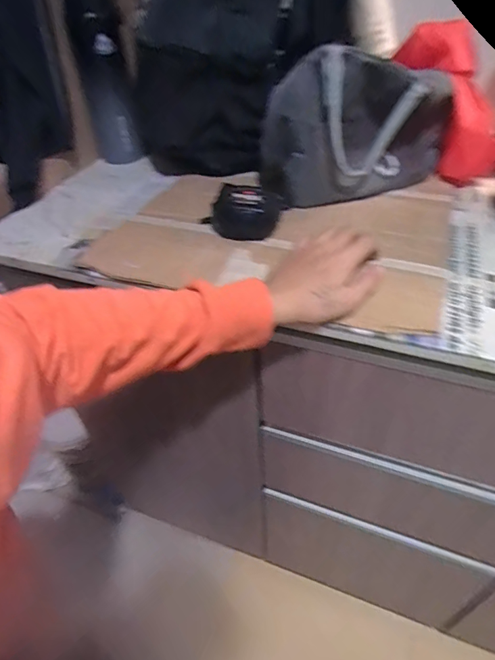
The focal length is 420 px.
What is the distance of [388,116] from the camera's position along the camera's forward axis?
19.90 inches

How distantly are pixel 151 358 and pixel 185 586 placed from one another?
920mm

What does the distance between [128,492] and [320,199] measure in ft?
2.58

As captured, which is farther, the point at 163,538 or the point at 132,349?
the point at 163,538

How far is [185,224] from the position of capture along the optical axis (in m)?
0.55

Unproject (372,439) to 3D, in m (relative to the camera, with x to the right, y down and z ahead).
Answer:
(0.160, 0.141, 0.534)

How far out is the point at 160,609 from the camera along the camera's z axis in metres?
1.03

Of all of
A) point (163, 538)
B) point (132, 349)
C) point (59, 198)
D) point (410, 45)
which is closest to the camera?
point (132, 349)

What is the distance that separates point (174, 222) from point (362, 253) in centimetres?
27.0

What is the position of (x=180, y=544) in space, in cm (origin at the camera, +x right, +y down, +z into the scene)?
(-17.9, 57.1, 111.1)

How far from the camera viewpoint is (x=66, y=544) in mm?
1156

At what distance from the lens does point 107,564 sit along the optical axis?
1.12 metres

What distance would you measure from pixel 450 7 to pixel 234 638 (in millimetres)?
1291

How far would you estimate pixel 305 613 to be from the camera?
909 mm

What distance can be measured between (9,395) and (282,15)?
0.56 metres

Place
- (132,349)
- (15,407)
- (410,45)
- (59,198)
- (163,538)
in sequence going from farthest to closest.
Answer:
(163,538)
(59,198)
(410,45)
(132,349)
(15,407)

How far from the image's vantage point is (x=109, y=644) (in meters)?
1.00

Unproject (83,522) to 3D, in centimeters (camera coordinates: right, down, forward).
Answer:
(-46.5, 54.5, 118.3)

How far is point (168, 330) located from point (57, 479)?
3.504ft

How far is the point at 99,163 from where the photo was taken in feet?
2.36

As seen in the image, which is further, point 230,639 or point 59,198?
point 230,639

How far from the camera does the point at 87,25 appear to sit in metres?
0.62

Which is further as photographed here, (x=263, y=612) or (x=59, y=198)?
(x=263, y=612)
